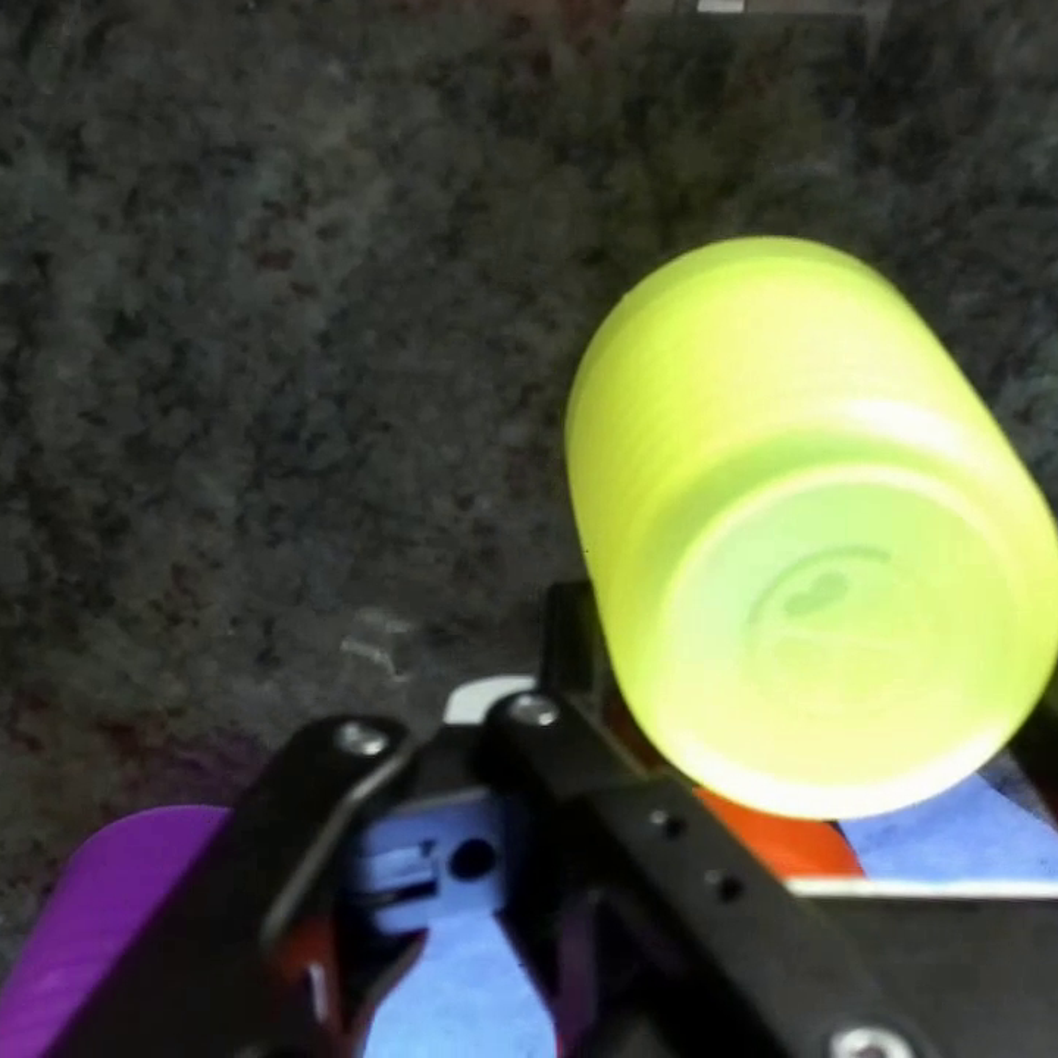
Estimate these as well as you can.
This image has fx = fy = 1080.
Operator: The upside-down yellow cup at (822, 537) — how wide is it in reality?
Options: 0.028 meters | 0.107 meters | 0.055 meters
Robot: 0.055 meters
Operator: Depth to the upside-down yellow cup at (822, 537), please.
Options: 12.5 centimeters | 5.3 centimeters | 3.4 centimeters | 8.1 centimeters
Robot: 12.5 centimeters
